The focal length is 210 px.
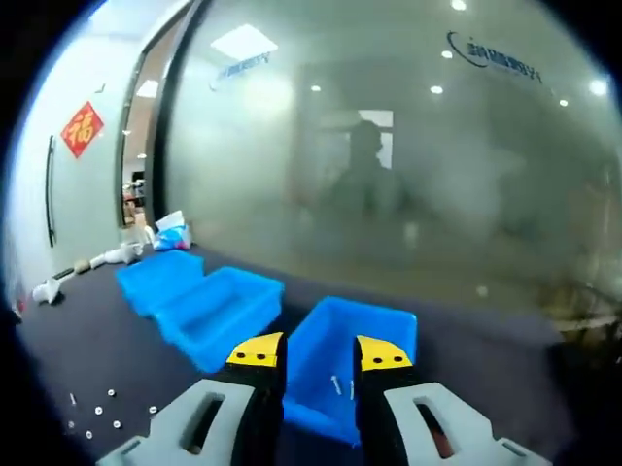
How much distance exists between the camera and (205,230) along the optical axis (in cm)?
56.6

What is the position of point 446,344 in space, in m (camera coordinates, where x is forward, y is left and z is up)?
(0.225, -0.177, -0.149)

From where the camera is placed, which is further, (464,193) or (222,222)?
(222,222)

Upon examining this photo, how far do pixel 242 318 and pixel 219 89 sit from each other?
60.4 centimetres

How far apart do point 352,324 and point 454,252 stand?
0.762 feet

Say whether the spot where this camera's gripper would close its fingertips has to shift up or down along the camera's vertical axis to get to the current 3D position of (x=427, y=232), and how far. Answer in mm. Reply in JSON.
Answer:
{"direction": "up", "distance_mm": 68}

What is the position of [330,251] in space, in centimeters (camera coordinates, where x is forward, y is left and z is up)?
(41.7, -1.9, -2.5)

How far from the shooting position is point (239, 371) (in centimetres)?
6.7

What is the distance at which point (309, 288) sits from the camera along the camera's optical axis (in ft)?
1.26

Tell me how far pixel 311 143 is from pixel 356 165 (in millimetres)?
101

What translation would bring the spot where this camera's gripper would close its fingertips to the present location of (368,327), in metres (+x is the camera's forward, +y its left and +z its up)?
(0.108, -0.048, -0.055)

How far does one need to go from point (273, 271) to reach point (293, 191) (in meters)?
0.18

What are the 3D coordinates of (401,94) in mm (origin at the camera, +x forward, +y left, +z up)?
(282, -144, 261)

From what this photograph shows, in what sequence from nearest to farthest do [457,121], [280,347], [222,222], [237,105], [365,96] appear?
[280,347] < [457,121] < [365,96] < [237,105] < [222,222]

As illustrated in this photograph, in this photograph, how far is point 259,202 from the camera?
1.498 feet

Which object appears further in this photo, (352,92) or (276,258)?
(276,258)

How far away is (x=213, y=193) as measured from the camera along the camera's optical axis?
51.4cm

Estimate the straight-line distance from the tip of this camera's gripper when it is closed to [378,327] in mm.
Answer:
130

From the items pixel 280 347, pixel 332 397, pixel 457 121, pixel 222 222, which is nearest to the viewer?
pixel 280 347

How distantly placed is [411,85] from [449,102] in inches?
2.95

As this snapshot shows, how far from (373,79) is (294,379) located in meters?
0.48

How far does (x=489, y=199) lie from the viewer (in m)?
0.27

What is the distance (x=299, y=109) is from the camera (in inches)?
14.23

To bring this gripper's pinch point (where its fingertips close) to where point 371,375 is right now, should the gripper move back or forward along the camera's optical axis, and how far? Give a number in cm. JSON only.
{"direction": "back", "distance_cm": 6.1}

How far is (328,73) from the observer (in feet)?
1.04

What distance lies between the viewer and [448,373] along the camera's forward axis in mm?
174

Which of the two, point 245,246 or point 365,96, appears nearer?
point 365,96
